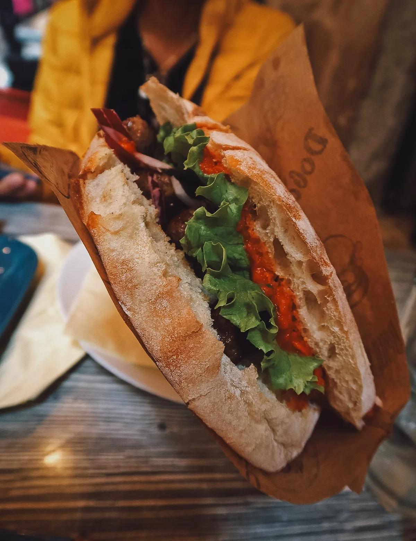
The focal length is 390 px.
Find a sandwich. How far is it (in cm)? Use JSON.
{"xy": [223, 278], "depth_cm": 18.1}
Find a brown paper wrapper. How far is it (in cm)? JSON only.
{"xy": [343, 241], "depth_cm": 21.5}
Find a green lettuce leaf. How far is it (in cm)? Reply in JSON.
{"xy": [233, 263], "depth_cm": 19.1}
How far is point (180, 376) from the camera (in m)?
0.17
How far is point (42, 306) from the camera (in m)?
0.25
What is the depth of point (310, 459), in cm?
20.2
